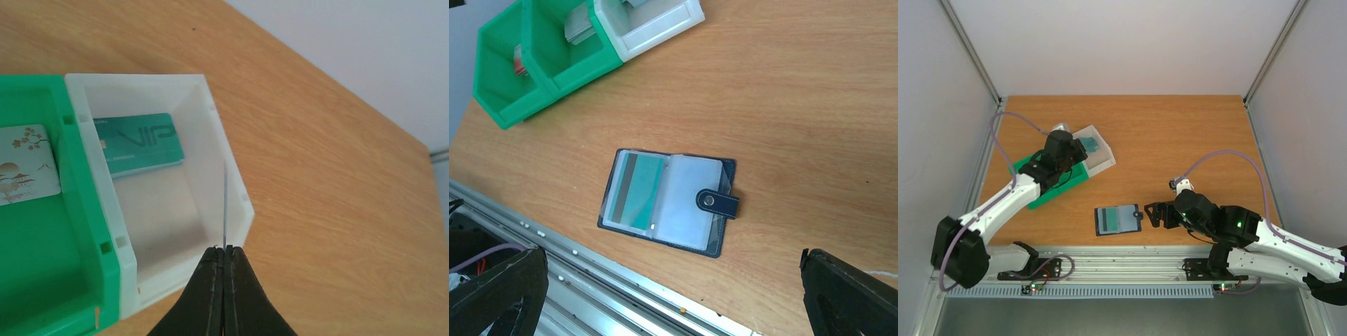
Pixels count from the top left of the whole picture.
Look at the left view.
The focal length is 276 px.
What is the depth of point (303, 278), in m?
0.357
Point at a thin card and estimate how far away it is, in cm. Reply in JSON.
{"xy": [226, 210], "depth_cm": 26.6}
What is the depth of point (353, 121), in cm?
55.1
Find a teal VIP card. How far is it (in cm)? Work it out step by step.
Location: (141, 144)
Edges: (134, 116), (145, 170)
Apparent size = √((145 - 134)² + (170 - 116)²) = 55 px
Physical size ≈ 5.5 cm
Distance = focal length · physical size / apparent size = 276 · 5.5 / 55 = 27.6 cm
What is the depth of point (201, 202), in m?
0.293
